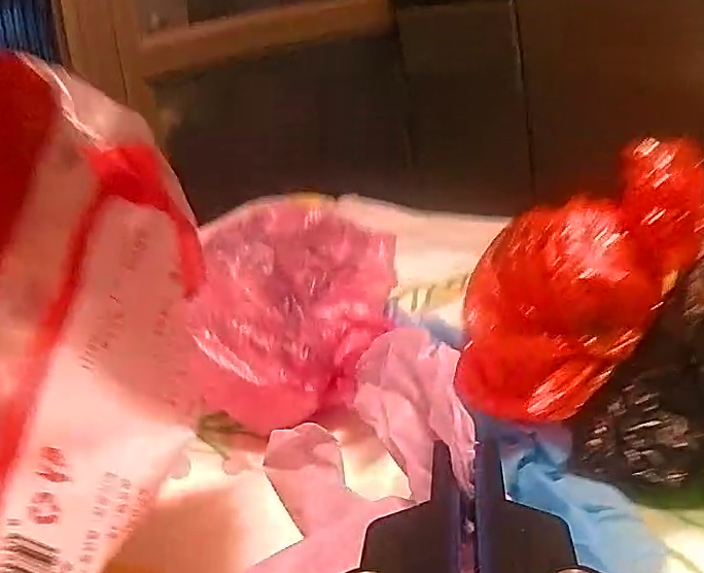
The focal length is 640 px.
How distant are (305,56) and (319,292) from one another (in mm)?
1046

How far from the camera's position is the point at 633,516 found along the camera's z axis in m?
0.174

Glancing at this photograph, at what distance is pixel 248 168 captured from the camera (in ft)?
4.031

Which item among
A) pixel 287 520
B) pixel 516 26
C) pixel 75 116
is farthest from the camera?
pixel 516 26

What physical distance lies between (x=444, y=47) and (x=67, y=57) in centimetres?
67.5

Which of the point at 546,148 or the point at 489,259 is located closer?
the point at 489,259

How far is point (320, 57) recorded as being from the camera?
1224 mm

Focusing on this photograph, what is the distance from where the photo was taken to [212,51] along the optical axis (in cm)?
109.4

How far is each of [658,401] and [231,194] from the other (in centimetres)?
111.1

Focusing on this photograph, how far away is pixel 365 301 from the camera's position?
266mm

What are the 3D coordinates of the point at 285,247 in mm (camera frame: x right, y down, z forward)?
(-29, -17, 279)

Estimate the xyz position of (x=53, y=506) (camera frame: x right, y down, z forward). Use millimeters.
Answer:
(-72, 50, 132)

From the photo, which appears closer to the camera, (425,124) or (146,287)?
(146,287)

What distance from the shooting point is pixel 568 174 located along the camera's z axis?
0.940m

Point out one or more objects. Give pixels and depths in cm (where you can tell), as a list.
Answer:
- black bag (703, 377): 17.9 cm
- purple glove (411, 396)
- red bag (569, 274): 21.1 cm
- pink bag (288, 305): 26.3 cm

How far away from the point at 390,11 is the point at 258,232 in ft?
3.597

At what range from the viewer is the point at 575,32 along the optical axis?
81.9cm

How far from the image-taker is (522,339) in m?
0.215
